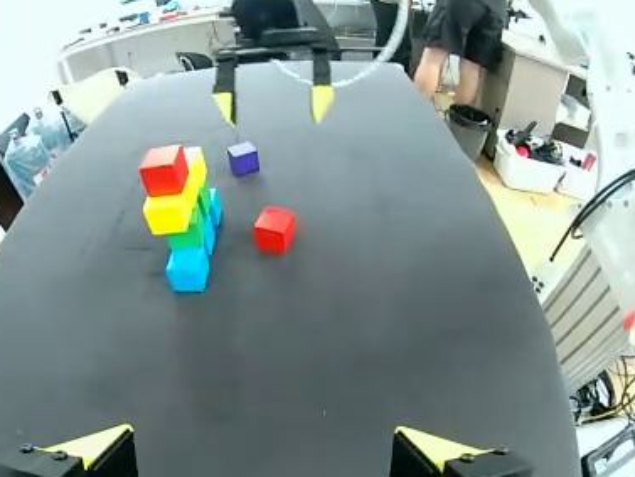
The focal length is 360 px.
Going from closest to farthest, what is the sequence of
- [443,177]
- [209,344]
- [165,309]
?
[209,344] → [165,309] → [443,177]

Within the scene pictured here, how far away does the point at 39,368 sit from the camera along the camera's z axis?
0.790ft

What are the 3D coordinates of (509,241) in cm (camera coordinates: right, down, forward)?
(22.5, -0.5, 37.4)

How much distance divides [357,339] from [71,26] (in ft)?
11.57

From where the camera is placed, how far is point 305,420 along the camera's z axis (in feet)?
0.76

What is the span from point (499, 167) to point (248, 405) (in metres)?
2.09

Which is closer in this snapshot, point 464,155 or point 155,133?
point 464,155

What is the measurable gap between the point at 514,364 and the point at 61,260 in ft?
1.61

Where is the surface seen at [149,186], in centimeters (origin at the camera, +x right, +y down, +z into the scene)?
(-13.1, -4.6, 25.7)

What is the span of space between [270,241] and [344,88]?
0.46 m

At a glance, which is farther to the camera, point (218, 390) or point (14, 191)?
point (14, 191)

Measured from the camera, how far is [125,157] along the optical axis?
1.632 feet

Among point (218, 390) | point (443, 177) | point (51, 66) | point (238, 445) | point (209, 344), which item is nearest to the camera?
point (238, 445)

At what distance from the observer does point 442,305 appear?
307 millimetres

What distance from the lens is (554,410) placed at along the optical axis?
23.2 centimetres

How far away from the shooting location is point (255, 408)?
0.772ft

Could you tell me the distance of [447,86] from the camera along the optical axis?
2691 millimetres

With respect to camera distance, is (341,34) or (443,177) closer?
(443,177)

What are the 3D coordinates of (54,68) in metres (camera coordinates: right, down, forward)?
(-2.071, -1.581, 2.137)

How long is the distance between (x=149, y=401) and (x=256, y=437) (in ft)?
0.30

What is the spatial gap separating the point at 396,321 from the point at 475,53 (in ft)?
7.00

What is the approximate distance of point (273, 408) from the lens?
0.24m

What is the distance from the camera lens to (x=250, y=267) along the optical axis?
33.3 centimetres
